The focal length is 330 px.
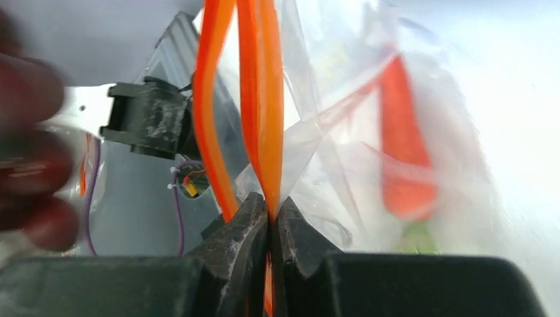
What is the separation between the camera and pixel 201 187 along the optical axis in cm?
47.9

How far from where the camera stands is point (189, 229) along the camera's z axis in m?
0.486

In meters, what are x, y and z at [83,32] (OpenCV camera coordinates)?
(-0.351, -0.225, 0.583)

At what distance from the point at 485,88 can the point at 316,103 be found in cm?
15.4

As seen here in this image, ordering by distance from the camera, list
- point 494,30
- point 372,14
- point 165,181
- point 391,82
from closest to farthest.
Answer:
point 494,30 < point 391,82 < point 372,14 < point 165,181

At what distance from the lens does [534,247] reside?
235mm

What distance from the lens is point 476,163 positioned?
267 millimetres

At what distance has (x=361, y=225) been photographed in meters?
0.313

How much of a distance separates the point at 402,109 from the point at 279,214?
234 millimetres

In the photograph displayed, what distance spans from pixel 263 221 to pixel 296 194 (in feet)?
0.786

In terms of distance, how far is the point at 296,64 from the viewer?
0.374 meters

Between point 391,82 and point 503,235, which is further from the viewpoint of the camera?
point 391,82

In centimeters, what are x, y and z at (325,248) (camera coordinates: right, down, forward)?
(1.1, 2.3, 8.4)

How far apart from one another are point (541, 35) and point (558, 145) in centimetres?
8.7

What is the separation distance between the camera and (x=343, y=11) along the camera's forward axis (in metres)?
0.371

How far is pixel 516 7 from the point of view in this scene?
0.268m

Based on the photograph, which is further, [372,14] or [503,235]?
[372,14]

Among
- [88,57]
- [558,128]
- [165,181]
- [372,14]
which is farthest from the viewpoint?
[88,57]

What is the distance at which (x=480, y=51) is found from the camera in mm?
279

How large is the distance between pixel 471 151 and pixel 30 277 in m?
0.300

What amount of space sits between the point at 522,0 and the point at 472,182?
15.2cm

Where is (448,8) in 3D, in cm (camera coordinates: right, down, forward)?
(15.4, -13.7, 30.2)

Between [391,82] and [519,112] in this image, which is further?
[391,82]
